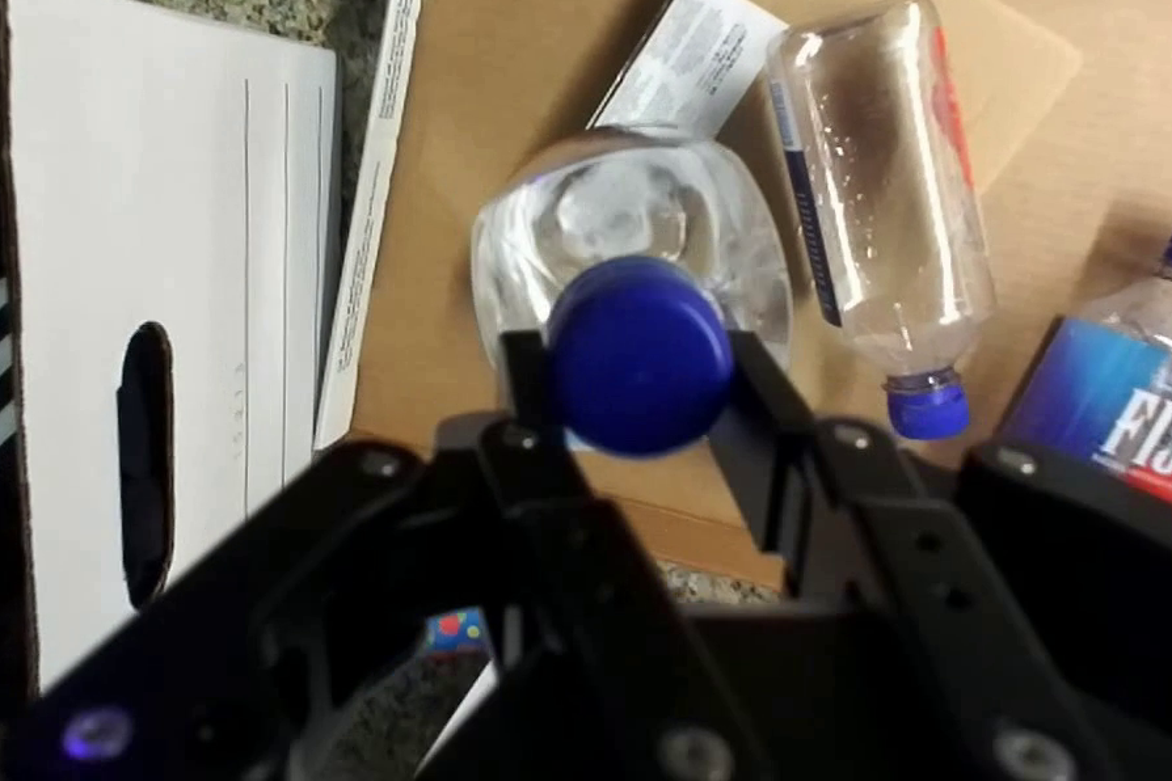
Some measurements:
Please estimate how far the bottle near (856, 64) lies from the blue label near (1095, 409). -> About 7.2 in apart.
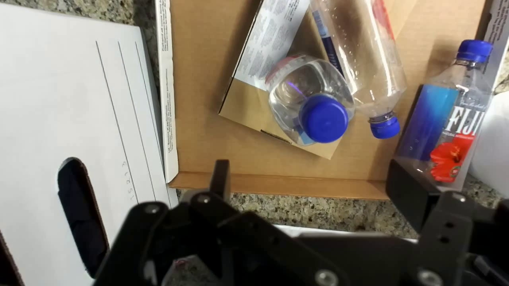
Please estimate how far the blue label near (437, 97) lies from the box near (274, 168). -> About 8.8 in apart.
